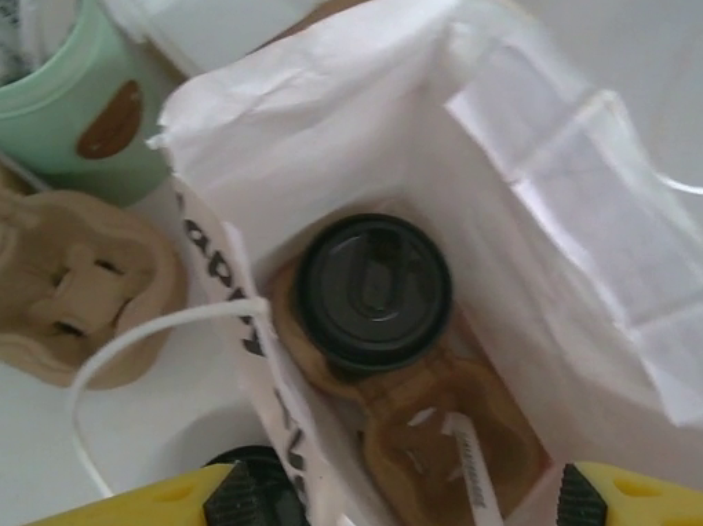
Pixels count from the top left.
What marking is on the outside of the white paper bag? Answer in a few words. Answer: Black printed lettering
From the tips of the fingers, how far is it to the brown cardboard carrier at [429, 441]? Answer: The gap is 30.4cm.
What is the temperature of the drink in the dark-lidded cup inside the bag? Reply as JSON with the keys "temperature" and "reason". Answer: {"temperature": null, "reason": "A photo can't show how hot or cold the drink is."}
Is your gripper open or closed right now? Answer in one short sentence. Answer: My gripper is open.
